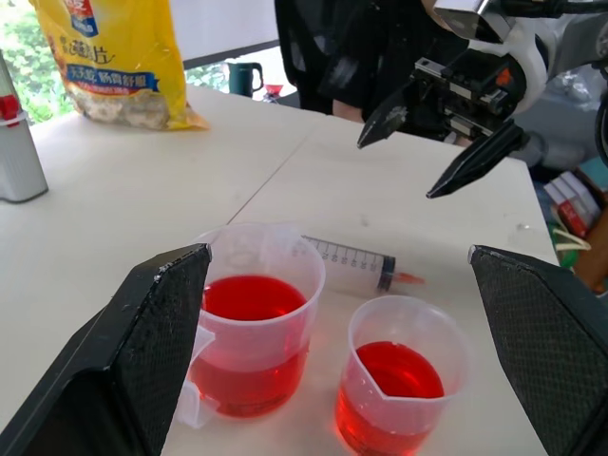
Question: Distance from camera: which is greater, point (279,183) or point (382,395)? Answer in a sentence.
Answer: Looking at point (279,183) and point (382,395), the one further back is point (279,183).

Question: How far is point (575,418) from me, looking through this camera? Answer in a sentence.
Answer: The distance between the camera and point (575,418) comes out to 2.4 inches.

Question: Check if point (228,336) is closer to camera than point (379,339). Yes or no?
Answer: yes

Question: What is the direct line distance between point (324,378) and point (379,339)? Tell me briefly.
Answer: The straight-line distance between point (324,378) and point (379,339) is 2.3 inches.

